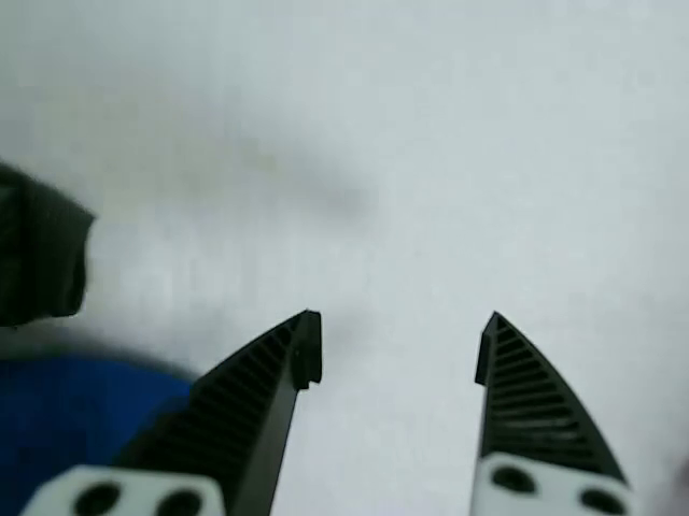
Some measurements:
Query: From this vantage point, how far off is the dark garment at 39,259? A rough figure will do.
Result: 5 inches
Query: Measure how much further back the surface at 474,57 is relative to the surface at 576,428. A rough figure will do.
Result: 2 inches
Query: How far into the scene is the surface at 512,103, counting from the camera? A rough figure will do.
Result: 6 inches
